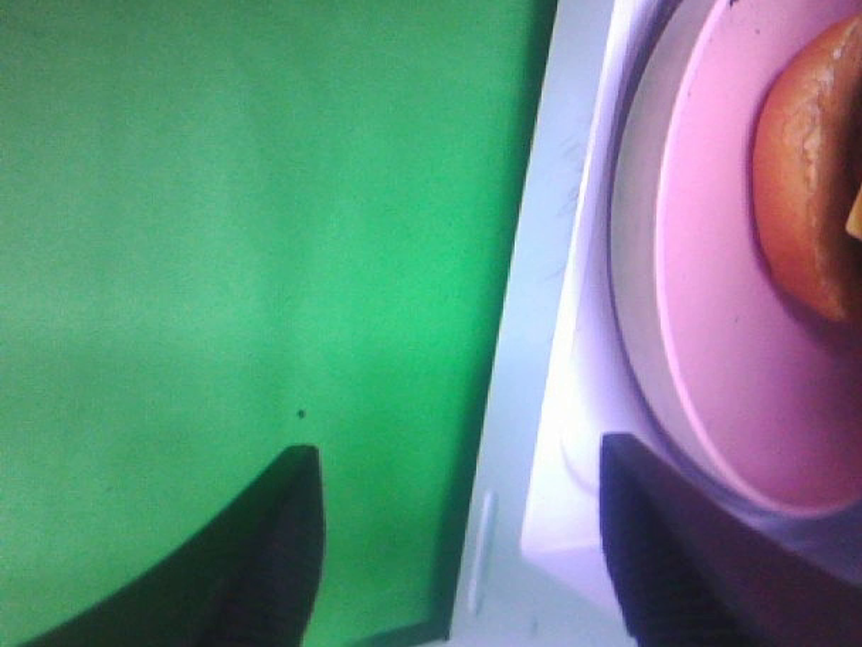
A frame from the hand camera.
Determine how far the end effector tips are from the pink plate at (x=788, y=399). Report lengths in cm. Format: JSON

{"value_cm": 19.7}

